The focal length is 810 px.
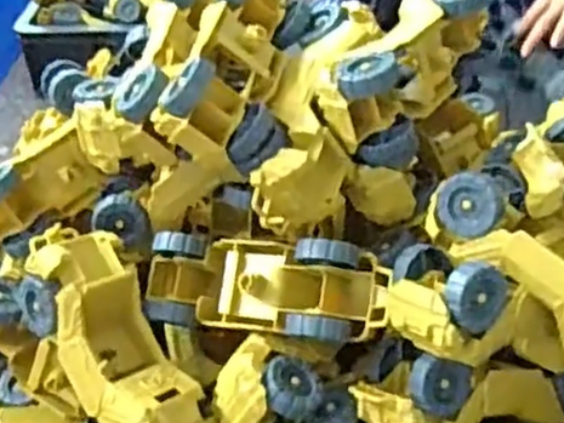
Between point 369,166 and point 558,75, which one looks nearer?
point 369,166

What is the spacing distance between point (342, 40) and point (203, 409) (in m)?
0.256

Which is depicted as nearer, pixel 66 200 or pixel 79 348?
pixel 79 348

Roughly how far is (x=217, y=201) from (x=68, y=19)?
0.793 metres

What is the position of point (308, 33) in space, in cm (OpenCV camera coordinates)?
(1.9, -12.4, 56.6)

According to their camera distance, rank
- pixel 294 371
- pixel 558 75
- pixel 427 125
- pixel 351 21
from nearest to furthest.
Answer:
pixel 294 371 < pixel 351 21 < pixel 427 125 < pixel 558 75

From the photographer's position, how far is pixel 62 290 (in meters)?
0.502

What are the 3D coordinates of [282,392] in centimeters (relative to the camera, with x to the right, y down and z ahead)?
(0.0, 10.8, 48.6)

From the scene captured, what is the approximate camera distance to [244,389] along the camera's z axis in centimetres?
49.0

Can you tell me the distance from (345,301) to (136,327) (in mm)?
138

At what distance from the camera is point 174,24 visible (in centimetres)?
57.5

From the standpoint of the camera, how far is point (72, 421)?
22.40 inches

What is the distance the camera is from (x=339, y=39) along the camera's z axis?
0.546m

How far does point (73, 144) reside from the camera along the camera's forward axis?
618 mm

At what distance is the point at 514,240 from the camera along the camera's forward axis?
464 mm

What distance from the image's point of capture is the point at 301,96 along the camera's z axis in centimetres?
52.6

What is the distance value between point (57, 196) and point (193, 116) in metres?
0.176

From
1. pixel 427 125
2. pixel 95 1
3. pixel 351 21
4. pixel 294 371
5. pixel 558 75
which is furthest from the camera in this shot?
pixel 95 1

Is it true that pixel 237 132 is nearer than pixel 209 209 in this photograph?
Yes

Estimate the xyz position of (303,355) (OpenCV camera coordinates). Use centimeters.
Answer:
(1.4, 9.3, 52.0)

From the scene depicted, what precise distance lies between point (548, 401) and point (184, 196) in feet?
0.934

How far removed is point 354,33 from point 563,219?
0.184m

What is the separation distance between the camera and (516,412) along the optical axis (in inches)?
20.20
